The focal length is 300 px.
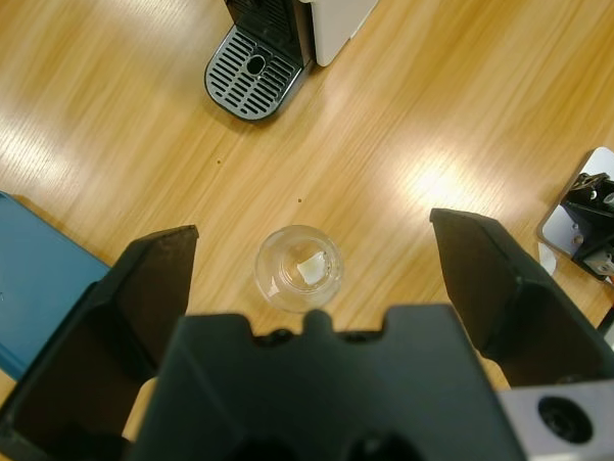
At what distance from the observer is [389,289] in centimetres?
31.1

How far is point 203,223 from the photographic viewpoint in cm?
33.3

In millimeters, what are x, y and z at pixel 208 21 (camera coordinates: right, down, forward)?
(-106, -226, 342)

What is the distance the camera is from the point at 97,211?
1.130ft

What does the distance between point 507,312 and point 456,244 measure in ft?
0.10

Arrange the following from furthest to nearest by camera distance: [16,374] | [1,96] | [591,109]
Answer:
[1,96] → [16,374] → [591,109]

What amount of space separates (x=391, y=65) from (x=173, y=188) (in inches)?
10.47

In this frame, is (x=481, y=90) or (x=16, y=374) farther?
(x=16, y=374)

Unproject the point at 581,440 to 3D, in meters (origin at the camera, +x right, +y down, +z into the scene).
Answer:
(0.040, 0.031, 0.040)

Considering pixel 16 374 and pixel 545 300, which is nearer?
pixel 545 300

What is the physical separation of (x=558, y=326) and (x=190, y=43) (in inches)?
15.81

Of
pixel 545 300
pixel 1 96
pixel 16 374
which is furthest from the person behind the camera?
pixel 1 96

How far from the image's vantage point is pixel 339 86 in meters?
0.33

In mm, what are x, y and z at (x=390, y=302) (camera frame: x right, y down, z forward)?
(87, 75, 310)

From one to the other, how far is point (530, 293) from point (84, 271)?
40.7cm

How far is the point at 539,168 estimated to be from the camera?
0.30 metres

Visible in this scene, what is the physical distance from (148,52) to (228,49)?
0.336ft

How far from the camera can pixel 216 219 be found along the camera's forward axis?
0.33 metres

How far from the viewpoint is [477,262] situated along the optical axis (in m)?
0.09

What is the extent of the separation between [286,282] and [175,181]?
6.47 inches

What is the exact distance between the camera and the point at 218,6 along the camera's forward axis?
0.34 meters

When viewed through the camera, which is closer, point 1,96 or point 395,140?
point 395,140

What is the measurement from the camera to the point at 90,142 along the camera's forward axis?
34.9 centimetres
